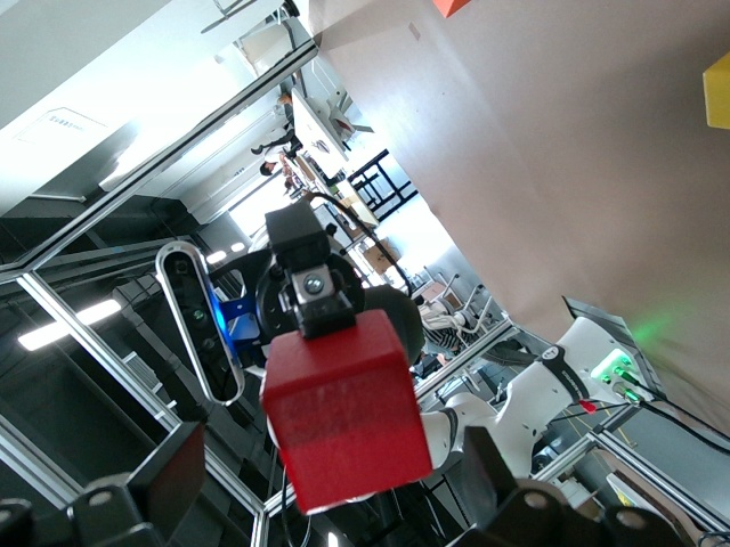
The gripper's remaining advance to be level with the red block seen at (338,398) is 3.3 centimeters.
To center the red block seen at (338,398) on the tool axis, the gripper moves 0.2 centimeters left and 0.1 centimeters up.
